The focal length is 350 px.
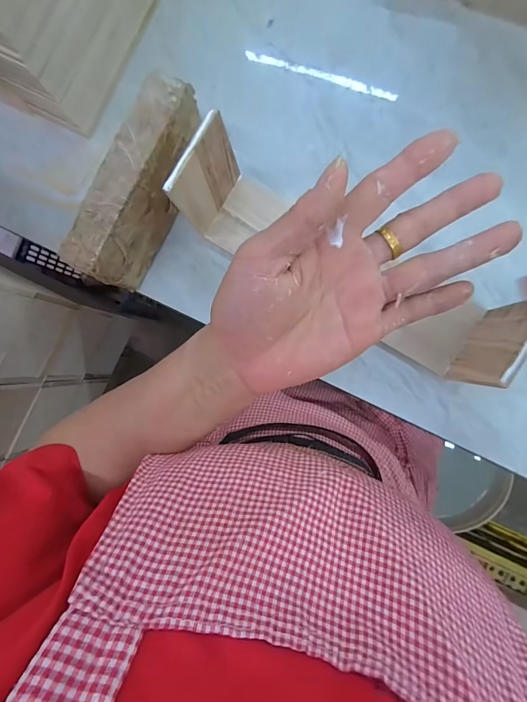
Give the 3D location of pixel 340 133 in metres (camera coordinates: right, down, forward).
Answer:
(0.091, -0.260, 0.413)

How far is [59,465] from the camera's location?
244 millimetres

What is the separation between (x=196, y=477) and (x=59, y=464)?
4.16 inches

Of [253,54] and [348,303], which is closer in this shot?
[348,303]

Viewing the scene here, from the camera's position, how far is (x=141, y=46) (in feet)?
1.439

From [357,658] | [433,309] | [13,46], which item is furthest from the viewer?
[13,46]

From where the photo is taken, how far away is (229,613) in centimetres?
16.0

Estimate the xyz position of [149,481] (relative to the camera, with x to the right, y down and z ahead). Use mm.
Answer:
(-71, 81, 216)

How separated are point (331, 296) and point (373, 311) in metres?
0.026

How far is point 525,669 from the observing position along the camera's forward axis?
7.21 inches

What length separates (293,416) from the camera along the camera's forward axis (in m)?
0.418

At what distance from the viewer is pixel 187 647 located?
0.476 ft

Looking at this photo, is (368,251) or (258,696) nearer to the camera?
(258,696)

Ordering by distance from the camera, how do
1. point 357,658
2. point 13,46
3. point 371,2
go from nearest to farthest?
point 357,658 < point 13,46 < point 371,2

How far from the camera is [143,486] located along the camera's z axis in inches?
8.32

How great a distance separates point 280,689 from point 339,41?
59.5cm

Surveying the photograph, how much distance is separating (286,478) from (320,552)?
0.045 m

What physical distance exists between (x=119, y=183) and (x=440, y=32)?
409mm

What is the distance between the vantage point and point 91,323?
0.554 metres

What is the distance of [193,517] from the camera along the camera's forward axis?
7.54 inches

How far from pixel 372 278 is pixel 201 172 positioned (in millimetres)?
237

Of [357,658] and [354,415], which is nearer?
[357,658]

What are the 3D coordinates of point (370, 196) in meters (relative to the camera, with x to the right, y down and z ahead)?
(0.057, -0.083, 0.186)
